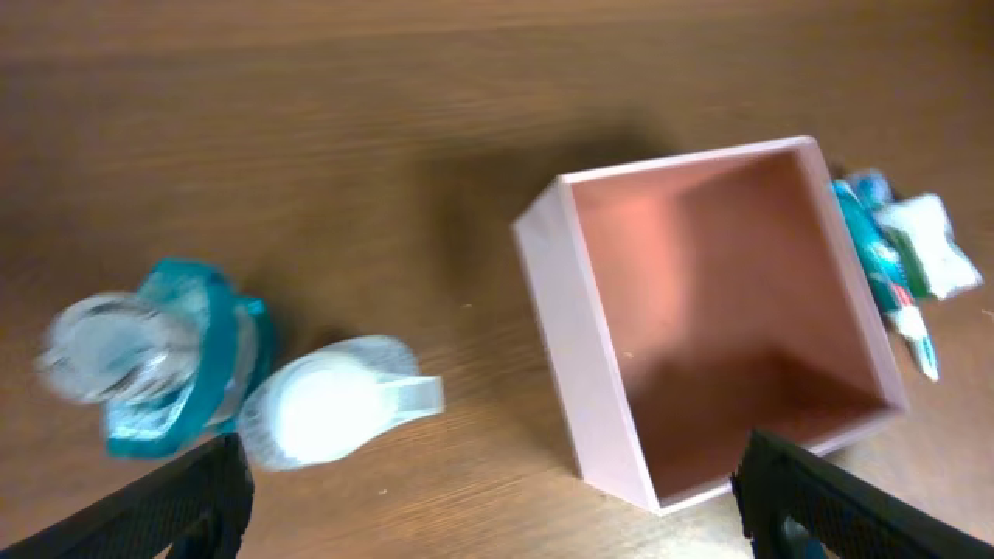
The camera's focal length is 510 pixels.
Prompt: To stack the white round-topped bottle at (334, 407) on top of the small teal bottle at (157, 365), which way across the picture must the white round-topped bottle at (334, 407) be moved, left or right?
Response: Left

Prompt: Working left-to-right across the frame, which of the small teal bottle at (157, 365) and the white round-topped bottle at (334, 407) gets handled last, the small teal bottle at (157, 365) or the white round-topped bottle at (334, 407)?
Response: The white round-topped bottle

